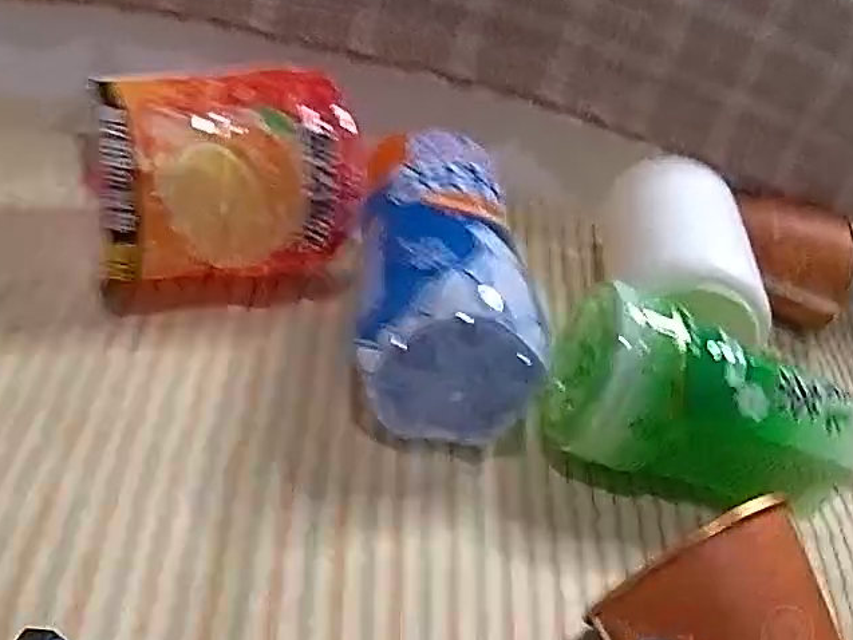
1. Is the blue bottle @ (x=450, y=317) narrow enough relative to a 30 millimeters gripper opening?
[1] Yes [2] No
[2]
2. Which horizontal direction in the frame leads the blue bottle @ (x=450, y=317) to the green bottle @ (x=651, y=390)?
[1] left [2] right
[2]
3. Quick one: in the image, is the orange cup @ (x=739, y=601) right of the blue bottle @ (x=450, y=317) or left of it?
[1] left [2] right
[2]
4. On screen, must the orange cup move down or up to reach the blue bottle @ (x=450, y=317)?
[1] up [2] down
[1]
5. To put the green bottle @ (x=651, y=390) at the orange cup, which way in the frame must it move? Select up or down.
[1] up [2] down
[2]
